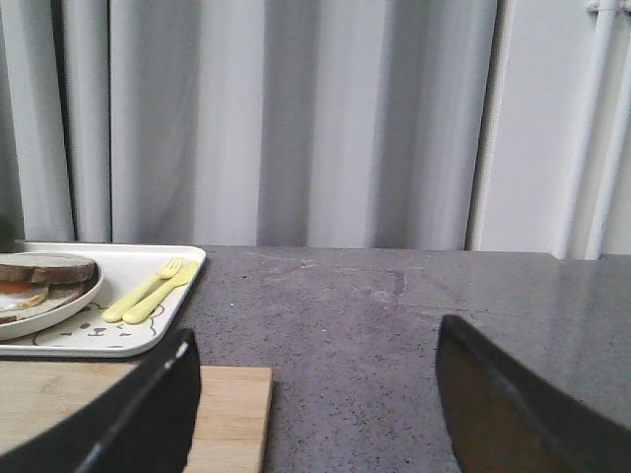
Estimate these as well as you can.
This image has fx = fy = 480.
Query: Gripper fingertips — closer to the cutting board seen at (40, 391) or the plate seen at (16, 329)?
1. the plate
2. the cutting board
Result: 2.
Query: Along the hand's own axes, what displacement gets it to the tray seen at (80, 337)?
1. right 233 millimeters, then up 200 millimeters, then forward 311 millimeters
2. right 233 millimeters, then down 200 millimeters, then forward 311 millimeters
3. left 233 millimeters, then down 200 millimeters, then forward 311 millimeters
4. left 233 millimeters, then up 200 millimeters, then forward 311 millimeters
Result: 3.
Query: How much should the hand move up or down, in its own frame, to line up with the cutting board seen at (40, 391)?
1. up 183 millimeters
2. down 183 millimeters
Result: 2.
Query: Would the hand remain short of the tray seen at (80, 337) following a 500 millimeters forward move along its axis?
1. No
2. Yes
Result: 1.
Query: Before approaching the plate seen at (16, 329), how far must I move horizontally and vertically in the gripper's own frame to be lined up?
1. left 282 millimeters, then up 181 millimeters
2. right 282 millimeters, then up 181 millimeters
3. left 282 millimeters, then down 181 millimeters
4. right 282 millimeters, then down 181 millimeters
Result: 3.
